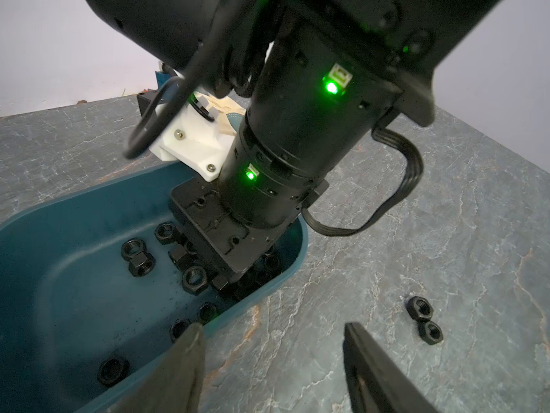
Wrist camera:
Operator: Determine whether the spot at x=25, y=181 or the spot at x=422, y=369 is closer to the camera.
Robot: The closer one is the spot at x=422, y=369.
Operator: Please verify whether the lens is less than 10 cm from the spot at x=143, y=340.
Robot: No.
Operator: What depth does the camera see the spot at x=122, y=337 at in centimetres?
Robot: Looks like 20.1 cm.
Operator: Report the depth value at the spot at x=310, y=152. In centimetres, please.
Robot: Roughly 10.5 cm from the viewpoint.
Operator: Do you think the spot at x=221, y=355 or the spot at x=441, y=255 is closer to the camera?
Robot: That would be the spot at x=221, y=355.
